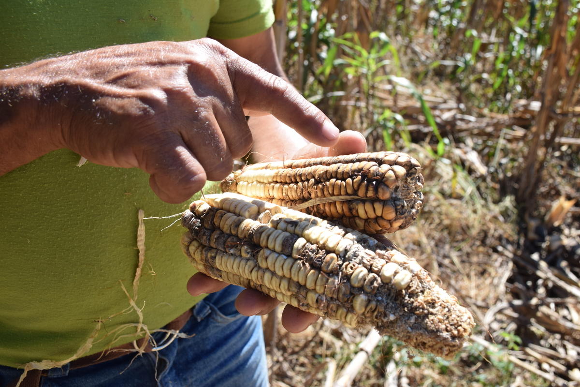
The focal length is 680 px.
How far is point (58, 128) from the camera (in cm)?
33.1
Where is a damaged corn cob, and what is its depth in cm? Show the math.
Position in the image: (323, 270)
Endpoints: (183, 214), (471, 328)
Size in pixels = √((471 - 183)² + (328 - 214)²) = 310 px
True size ≈ 18.0 cm
Distance from the camera = focal length · true size / size in pixels = 680 · 18.0 / 310 = 39.5 cm
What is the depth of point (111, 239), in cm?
42.4
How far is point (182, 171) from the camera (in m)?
0.331
